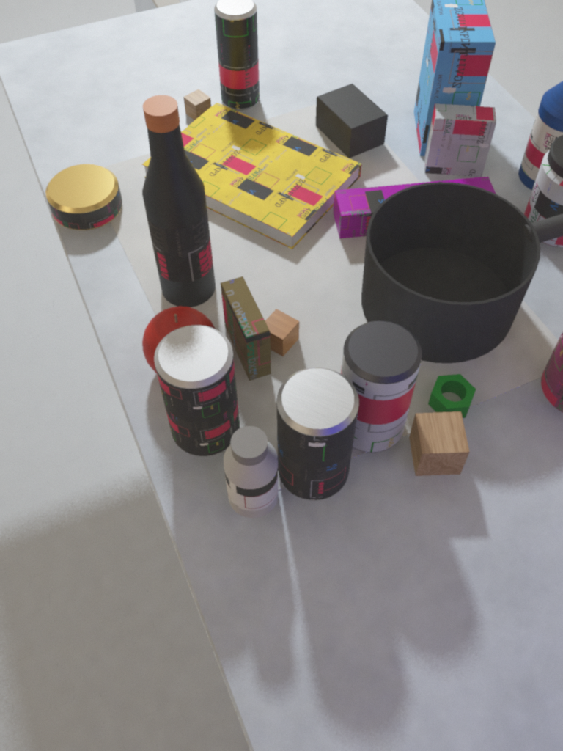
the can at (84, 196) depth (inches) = 33.9
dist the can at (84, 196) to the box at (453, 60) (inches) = 17.7
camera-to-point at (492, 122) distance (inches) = 34.2
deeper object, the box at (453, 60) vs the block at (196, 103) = block
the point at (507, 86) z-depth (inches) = 87.4
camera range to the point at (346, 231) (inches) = 33.9
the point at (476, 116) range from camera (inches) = 34.4
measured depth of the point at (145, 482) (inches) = 57.7
